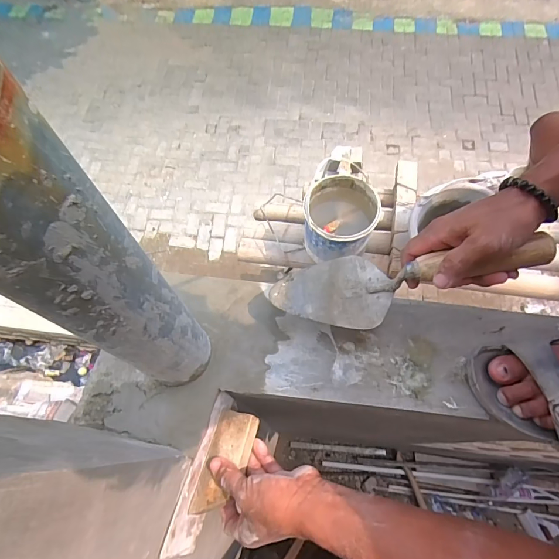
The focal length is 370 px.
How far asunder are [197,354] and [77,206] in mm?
238

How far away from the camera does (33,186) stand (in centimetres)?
14.4

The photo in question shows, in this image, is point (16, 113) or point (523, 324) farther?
point (523, 324)

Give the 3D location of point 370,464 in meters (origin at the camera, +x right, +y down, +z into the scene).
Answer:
(0.434, 0.881, 1.778)

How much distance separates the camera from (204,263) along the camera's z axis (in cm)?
252.0

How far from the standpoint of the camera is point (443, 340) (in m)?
0.437

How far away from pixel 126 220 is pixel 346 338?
2.506m

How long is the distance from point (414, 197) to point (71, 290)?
1007 mm

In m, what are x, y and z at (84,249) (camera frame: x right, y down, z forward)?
(-0.095, -0.015, 0.181)

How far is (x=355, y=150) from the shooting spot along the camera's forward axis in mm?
1189

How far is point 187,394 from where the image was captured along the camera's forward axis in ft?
1.341

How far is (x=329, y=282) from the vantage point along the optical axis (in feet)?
1.383

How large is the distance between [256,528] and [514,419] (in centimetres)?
28.0

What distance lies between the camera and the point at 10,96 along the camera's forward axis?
0.130 meters

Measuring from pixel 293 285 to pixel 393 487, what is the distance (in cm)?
171.0

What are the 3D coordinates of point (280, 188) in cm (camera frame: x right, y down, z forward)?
(1.0, -64.5, 264.0)

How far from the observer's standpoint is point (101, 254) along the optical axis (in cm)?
19.3

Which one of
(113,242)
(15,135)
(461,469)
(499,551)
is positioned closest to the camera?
(15,135)

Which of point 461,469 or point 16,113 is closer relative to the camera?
point 16,113

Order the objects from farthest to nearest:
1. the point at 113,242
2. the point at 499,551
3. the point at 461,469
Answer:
1. the point at 461,469
2. the point at 499,551
3. the point at 113,242

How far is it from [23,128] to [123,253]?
0.288 feet

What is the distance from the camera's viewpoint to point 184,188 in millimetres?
2672

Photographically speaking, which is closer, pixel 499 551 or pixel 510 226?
pixel 499 551
